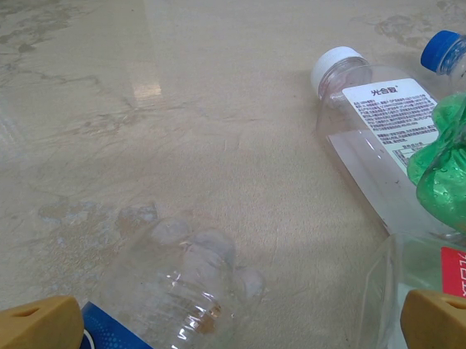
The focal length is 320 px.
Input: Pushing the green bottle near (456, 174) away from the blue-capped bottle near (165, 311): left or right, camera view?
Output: right
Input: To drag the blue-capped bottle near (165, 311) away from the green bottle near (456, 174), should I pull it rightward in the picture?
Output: no
